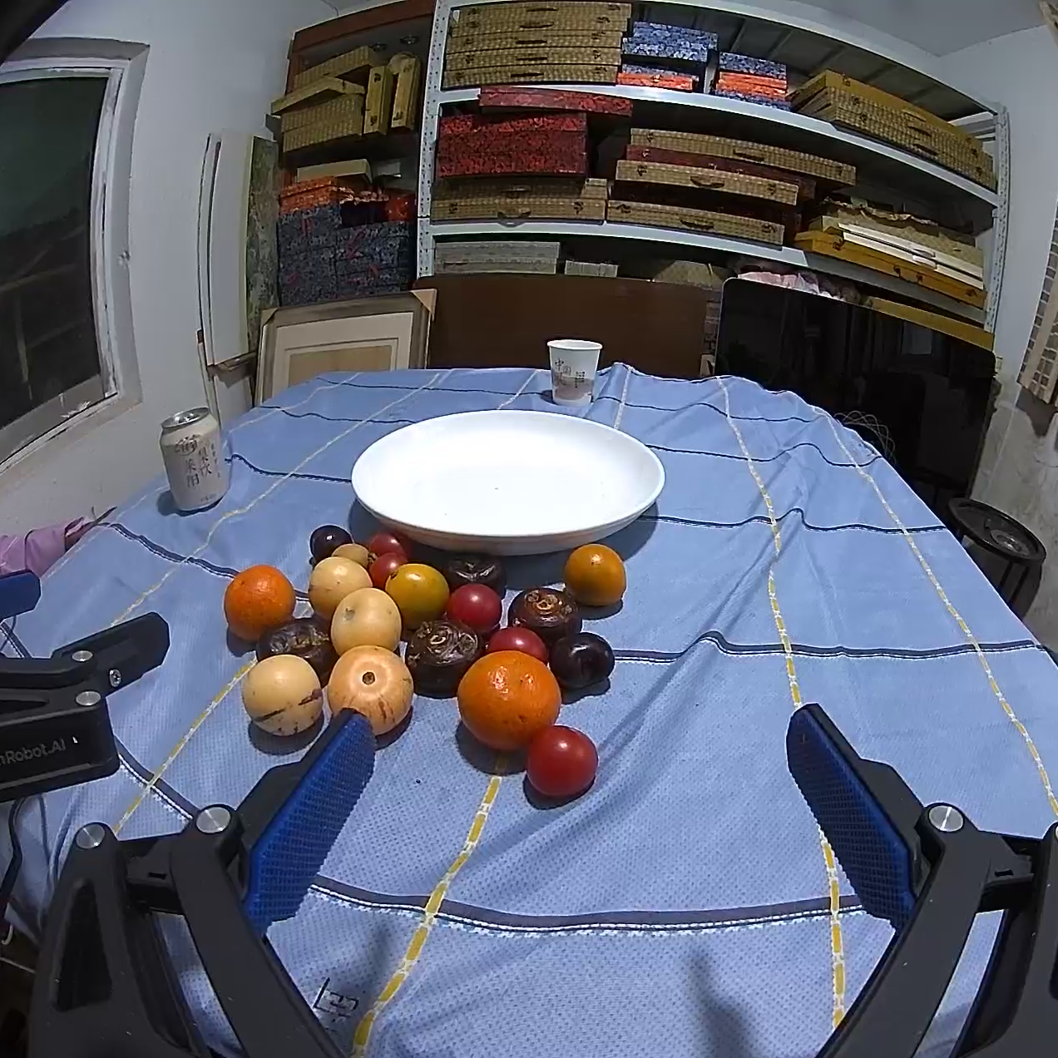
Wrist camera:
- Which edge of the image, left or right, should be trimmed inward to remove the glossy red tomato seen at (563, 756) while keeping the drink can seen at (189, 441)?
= right
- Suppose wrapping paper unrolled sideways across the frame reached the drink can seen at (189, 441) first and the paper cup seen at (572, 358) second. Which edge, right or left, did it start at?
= left
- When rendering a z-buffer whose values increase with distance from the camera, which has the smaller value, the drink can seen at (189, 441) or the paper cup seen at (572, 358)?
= the drink can
